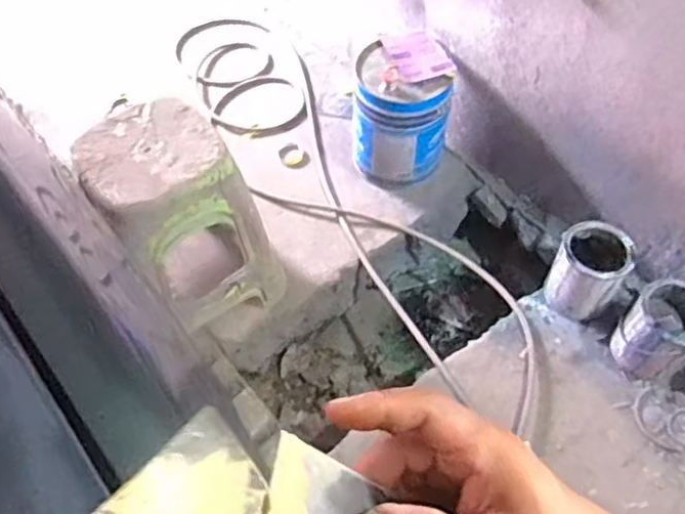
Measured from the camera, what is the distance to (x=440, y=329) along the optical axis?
1.91 meters

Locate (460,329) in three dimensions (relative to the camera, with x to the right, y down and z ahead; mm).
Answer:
(347, 213, 1886)

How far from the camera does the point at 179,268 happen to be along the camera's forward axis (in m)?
1.81

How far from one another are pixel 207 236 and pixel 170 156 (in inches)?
22.03

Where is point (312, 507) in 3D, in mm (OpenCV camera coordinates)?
(-13, 109, 278)

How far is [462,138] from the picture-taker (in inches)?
78.73

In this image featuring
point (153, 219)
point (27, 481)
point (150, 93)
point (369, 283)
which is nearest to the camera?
point (27, 481)

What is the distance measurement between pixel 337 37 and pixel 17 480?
2.12 m

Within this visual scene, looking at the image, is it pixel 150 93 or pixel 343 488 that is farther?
pixel 150 93

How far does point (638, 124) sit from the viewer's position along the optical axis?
58.83 inches

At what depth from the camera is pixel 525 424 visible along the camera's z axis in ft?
4.85

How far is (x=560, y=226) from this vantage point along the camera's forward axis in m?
1.83

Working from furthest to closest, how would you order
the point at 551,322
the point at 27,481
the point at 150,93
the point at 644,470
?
the point at 150,93
the point at 551,322
the point at 644,470
the point at 27,481

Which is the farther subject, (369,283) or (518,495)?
(369,283)

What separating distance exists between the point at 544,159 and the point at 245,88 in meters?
1.04

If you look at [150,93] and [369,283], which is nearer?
[369,283]

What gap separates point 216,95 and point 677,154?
1.44 metres

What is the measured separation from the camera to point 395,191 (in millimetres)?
1878

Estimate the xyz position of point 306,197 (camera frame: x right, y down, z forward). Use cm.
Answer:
(-11.2, -18.6, 197.5)

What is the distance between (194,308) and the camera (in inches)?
59.59

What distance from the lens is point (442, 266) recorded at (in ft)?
6.73

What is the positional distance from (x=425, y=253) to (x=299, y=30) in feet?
3.17

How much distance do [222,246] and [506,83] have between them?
923mm
